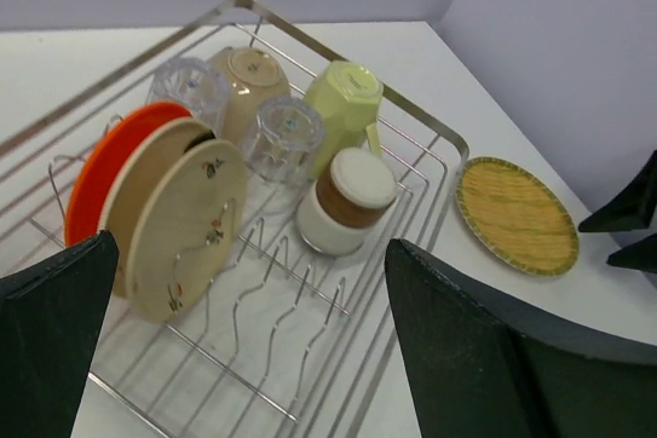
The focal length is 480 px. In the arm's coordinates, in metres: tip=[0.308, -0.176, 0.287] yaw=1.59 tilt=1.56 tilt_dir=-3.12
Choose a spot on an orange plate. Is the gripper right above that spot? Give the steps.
Orange plate: pixel (120, 142)
Going straight down, the gripper lands at: (143, 432)
Error right in the image ~ -0.059 m
Error up in the image ~ 0.148 m
Image right, in the arm's axes = (cos(yaw), sin(yaw)) = (cos(1.59), sin(1.59)) = (-0.019, 1.000)
Image up, in the arm's axes = (-sin(yaw), cos(yaw)) = (-1.000, -0.019)
Move = error right * image right + error up * image up = -0.059 * (-0.019, 1.000) + 0.148 * (-1.000, -0.019) = (-0.147, -0.062) m
Target = tip + move = (0.308, -0.176) + (-0.147, -0.062) = (0.161, -0.238) m
Distance to move = sqrt((-0.147)**2 + (-0.062)**2) = 0.160 m
Lined up (within 0.02 m)? 0.160 >= 0.02, so no
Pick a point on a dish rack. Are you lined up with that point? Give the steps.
Dish rack: pixel (258, 381)
Going straight down, the gripper lands at: (143, 432)
Error right in the image ~ 0.088 m
Error up in the image ~ 0.046 m
Image right, in the arm's axes = (cos(yaw), sin(yaw)) = (cos(1.59), sin(1.59)) = (-0.019, 1.000)
Image up, in the arm's axes = (-sin(yaw), cos(yaw)) = (-1.000, -0.019)
Move = error right * image right + error up * image up = 0.088 * (-0.019, 1.000) + 0.046 * (-1.000, -0.019) = (-0.048, 0.087) m
Target = tip + move = (0.308, -0.176) + (-0.048, 0.087) = (0.260, -0.089) m
Distance to move = sqrt((-0.048)**2 + 0.087**2) = 0.099 m
Lined up (within 0.02 m)? 0.099 >= 0.02, so no
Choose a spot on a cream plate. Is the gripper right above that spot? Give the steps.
Cream plate: pixel (190, 218)
Going straight down, the gripper lands at: (143, 432)
Error right in the image ~ 0.004 m
Error up in the image ~ 0.146 m
Image right, in the arm's axes = (cos(yaw), sin(yaw)) = (cos(1.59), sin(1.59)) = (-0.019, 1.000)
Image up, in the arm's axes = (-sin(yaw), cos(yaw)) = (-1.000, -0.019)
Move = error right * image right + error up * image up = 0.004 * (-0.019, 1.000) + 0.146 * (-1.000, -0.019) = (-0.146, 0.001) m
Target = tip + move = (0.308, -0.176) + (-0.146, 0.001) = (0.162, -0.175) m
Distance to move = sqrt((-0.146)**2 + 0.001**2) = 0.146 m
Lined up (within 0.02 m)? 0.146 >= 0.02, so no
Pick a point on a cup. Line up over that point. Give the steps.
Cup: pixel (349, 199)
Going straight down, the gripper lands at: (143, 432)
Error right in the image ~ 0.130 m
Error up in the image ~ 0.172 m
Image right, in the arm's axes = (cos(yaw), sin(yaw)) = (cos(1.59), sin(1.59)) = (-0.019, 1.000)
Image up, in the arm's axes = (-sin(yaw), cos(yaw)) = (-1.000, -0.019)
Move = error right * image right + error up * image up = 0.130 * (-0.019, 1.000) + 0.172 * (-1.000, -0.019) = (-0.174, 0.127) m
Target = tip + move = (0.308, -0.176) + (-0.174, 0.127) = (0.134, -0.049) m
Distance to move = sqrt((-0.174)**2 + 0.127**2) = 0.215 m
Already lined up (within 0.02 m)? 0.215 >= 0.02, so no
